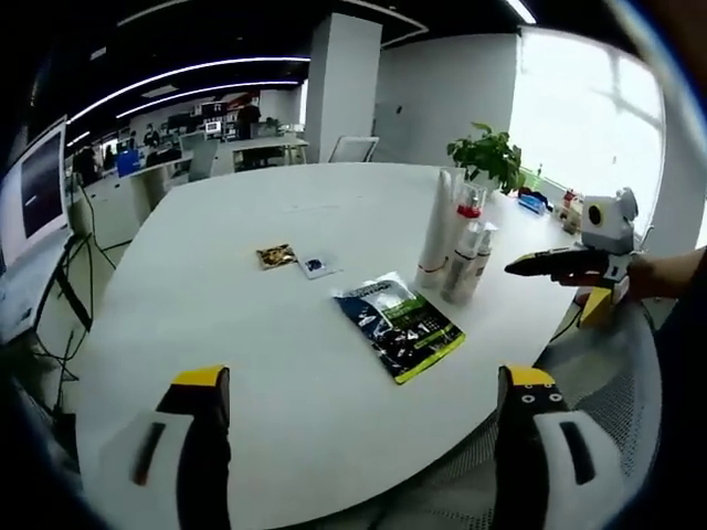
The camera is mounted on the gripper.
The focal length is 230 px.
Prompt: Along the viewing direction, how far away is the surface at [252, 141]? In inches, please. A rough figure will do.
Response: 96 in

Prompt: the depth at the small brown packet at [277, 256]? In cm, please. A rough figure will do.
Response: 40 cm

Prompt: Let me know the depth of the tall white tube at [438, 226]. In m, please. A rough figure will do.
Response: 0.30 m

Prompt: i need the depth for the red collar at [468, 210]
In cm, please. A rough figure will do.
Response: 31 cm

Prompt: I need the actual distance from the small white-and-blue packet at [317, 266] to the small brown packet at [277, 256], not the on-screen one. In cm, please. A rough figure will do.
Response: 8 cm

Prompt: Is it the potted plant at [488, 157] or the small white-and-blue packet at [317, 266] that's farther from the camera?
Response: The potted plant

